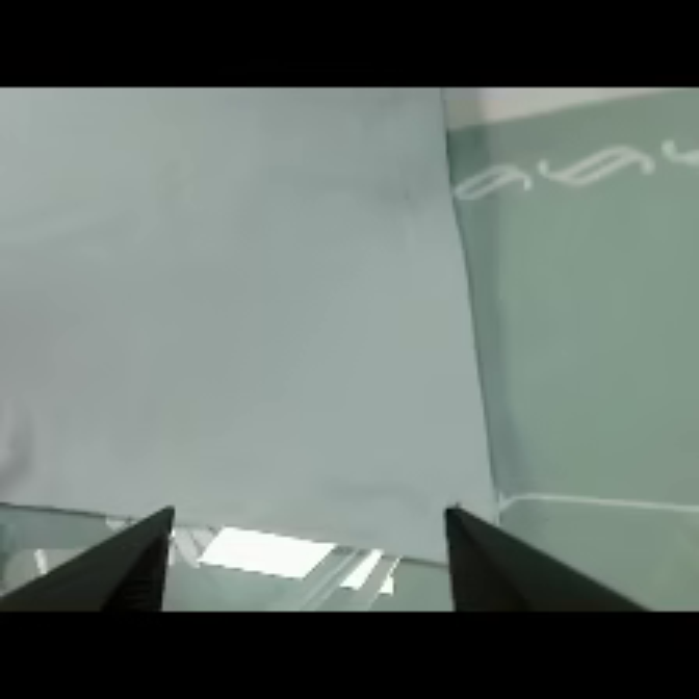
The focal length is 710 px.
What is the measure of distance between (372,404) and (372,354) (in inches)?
0.89

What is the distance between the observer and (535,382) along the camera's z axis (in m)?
0.267

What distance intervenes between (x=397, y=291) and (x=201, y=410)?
13.0 centimetres

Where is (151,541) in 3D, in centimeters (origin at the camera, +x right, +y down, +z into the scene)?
(-3.7, 3.7, 17.2)

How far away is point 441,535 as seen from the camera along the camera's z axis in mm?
310

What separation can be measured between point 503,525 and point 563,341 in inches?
3.26

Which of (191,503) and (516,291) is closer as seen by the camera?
(516,291)

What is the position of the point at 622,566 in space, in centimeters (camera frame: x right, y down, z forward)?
(12.0, 6.7, 27.0)

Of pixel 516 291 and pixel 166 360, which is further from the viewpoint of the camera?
pixel 166 360

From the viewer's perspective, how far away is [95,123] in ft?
1.112

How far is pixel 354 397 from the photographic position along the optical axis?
31.2 cm

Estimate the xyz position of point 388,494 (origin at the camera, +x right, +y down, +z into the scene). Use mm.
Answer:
(38, 47, 318)

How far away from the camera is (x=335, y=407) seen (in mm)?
319

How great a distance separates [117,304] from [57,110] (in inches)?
3.81

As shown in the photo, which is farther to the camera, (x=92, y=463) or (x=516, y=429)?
(x=92, y=463)

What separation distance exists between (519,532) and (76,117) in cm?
27.8

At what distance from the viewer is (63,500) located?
17.90 inches

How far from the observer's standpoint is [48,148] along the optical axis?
0.360 meters

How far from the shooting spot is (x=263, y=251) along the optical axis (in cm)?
31.4

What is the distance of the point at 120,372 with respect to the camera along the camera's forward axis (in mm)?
389

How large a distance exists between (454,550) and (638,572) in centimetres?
12.0
